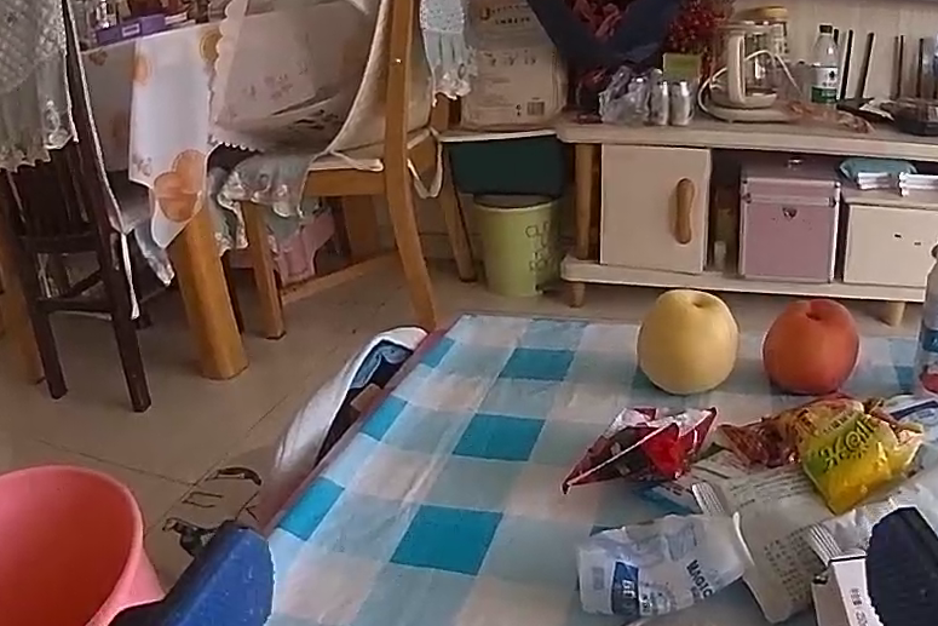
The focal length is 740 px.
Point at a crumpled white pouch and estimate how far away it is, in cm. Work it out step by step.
Position in the image: (656, 567)
Edge pixels: (577, 584), (745, 548)
Apparent size = √((745 - 577)² + (584 - 548)²) = 172 px
True size ≈ 8.8 cm
Distance = focal length × true size / apparent size = 740 × 8.8 / 172 = 37.9 cm
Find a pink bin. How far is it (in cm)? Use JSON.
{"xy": [4, 584], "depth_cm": 38.3}
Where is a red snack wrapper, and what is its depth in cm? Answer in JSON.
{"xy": [640, 443], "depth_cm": 43.9}
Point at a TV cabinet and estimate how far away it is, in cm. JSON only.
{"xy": [880, 204], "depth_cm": 148.9}
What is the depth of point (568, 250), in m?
1.83
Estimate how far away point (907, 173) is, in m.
1.52
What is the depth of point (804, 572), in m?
0.36
